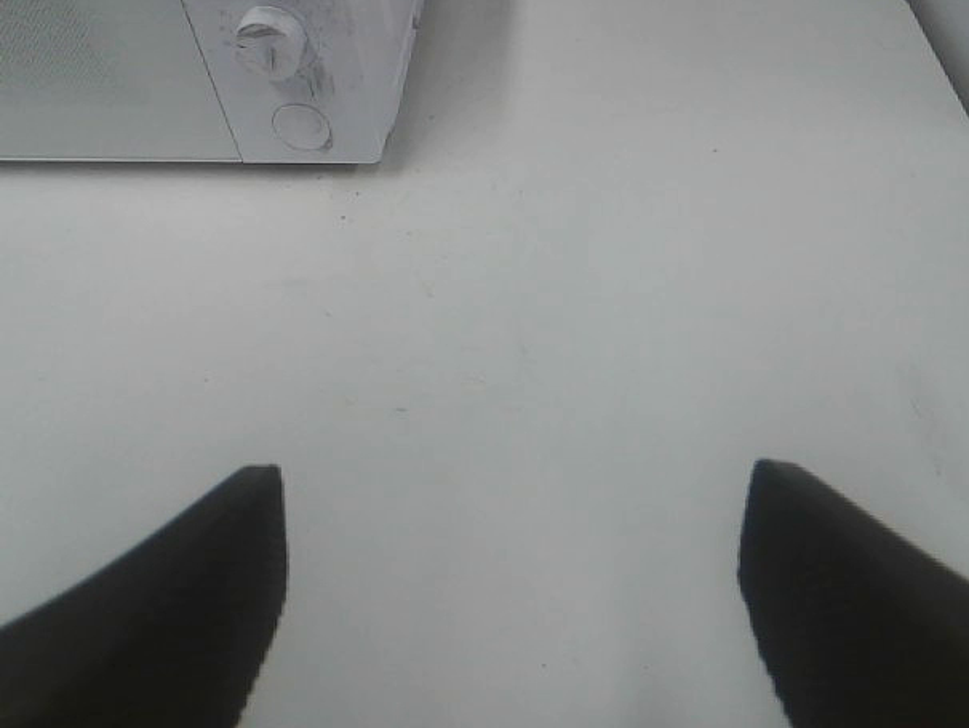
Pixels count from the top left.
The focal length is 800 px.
Query: In the gripper's own coordinates, how far up or down is the knob at (x=272, y=40) from its approach axis (centimeters)?
Result: 5.5 centimeters up.
Query: Vertical offset of the button at (x=299, y=127) w.r.t. gripper axis, end-effector frame. Give it in centimeters.
Result: 0.2 centimeters up.
Query: Lateral offset, tool tip to the button at (x=299, y=127) (centimeters)?
Result: 12.4 centimeters left.
